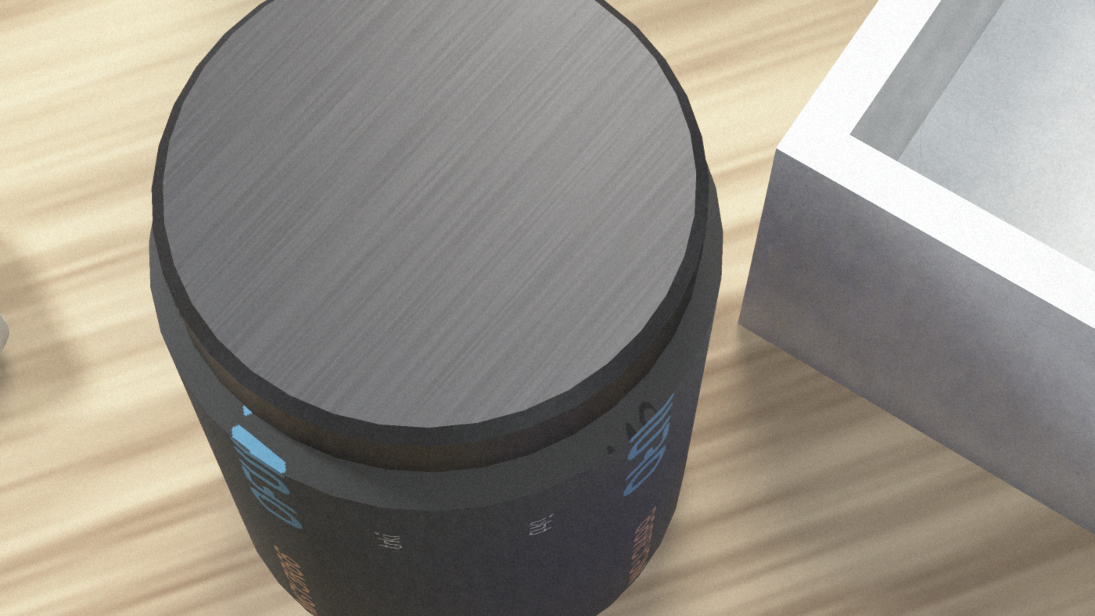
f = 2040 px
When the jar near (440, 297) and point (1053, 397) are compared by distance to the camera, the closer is the jar near (440, 297).
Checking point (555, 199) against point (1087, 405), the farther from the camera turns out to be point (1087, 405).
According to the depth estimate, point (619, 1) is 44.6 cm from the camera.
